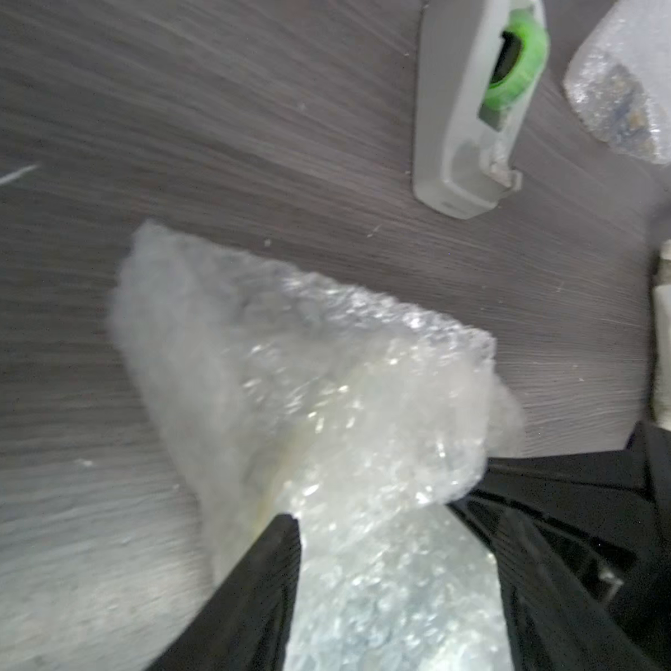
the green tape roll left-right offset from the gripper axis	Right: 2.7 inches.
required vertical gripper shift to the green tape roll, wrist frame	Up: 4.7 inches.
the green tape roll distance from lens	7.5 inches.
